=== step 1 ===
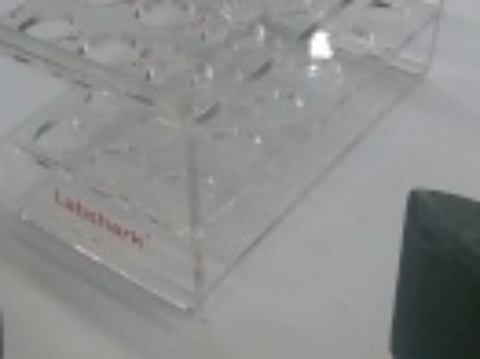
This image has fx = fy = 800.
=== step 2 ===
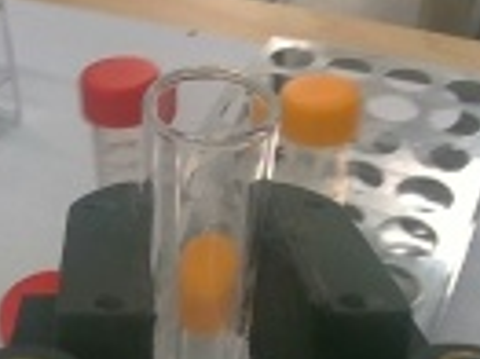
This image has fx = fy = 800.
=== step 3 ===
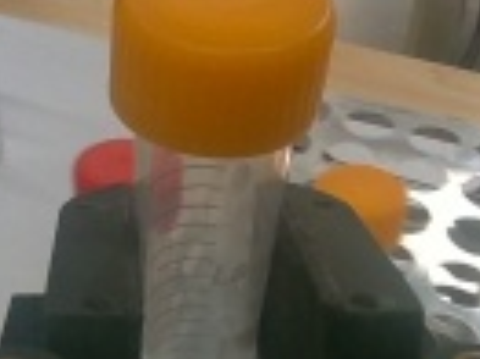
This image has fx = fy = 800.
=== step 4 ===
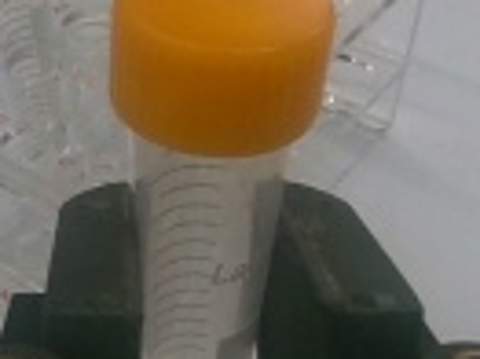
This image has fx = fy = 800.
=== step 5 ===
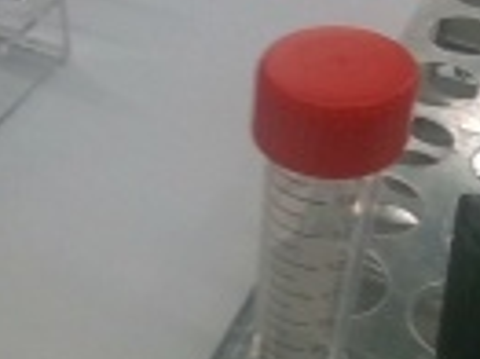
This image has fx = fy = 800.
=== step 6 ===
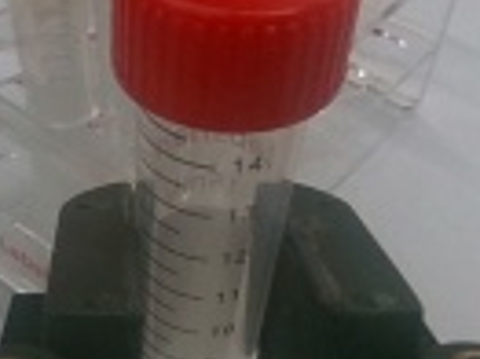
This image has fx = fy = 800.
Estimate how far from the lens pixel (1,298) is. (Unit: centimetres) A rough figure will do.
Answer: About 23 centimeters.
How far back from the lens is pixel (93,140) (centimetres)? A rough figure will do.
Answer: About 18 centimeters from the camera.
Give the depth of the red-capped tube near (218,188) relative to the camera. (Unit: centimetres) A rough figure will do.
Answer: The depth is 7 centimeters.
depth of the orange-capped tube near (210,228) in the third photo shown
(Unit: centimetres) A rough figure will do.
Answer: Depth: 8 centimeters.
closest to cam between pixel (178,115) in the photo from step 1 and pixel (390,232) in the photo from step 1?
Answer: Pixel (178,115) in the photo from step 1 is nearer the lens.
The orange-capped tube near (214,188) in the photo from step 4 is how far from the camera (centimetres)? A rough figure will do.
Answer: I'd estimate 8 centimeters.
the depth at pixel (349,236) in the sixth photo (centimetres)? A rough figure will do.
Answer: Around 9 centimeters.
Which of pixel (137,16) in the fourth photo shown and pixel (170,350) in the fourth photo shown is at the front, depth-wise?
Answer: Should be pixel (137,16) in the fourth photo shown.
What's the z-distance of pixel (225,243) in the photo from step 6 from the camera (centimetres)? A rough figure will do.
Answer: Pixel (225,243) in the photo from step 6 sits about 7 centimeters away.
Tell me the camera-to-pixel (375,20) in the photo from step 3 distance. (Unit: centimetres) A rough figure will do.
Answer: Estimated at 209 centimeters.
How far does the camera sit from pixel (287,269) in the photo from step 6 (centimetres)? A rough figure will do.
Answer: About 8 centimeters from the camera.
